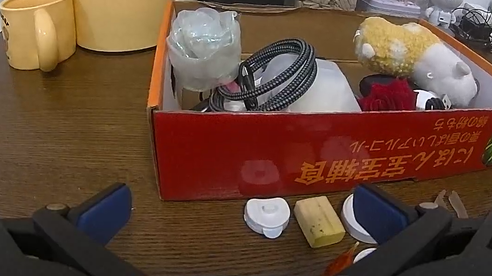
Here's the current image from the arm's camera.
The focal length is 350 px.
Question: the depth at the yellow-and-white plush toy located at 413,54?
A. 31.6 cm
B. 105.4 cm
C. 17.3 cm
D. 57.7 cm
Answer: A

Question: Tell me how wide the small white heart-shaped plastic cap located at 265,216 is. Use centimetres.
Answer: 2.8 cm.

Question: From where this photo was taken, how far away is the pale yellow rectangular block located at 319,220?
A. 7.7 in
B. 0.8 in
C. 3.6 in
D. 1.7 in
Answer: A

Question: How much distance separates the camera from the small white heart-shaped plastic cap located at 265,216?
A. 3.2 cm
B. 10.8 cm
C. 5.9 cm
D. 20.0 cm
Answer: D

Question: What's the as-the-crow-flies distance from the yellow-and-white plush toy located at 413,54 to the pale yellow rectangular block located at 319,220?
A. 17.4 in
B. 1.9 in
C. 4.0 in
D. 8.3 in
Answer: D

